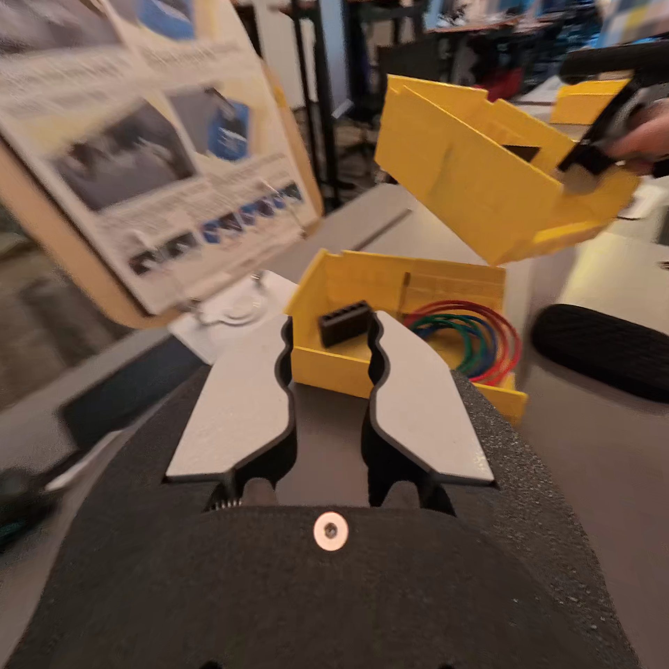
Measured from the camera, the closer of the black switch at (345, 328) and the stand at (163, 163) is the stand.
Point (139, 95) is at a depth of 28.8 cm.
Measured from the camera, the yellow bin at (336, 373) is 35.5 cm away.
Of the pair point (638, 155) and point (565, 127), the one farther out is point (565, 127).
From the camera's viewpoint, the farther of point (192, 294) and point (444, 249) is point (444, 249).
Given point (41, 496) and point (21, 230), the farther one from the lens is point (21, 230).
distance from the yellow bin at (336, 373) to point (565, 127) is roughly 156.6 cm
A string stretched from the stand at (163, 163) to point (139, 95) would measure 6.1 cm.
